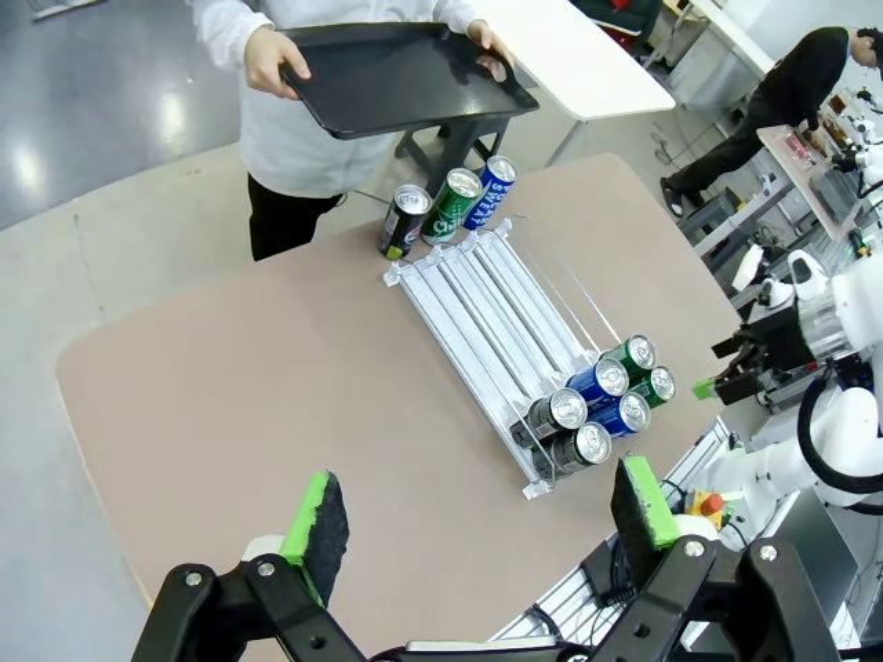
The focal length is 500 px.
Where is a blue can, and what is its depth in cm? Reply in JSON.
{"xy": [602, 382], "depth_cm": 59.8}
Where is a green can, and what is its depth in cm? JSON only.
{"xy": [657, 386], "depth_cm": 62.9}
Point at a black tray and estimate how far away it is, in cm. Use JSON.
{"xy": [384, 76], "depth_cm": 62.8}
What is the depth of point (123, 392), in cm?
53.1
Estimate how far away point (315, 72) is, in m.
0.582
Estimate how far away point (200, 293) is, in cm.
61.6
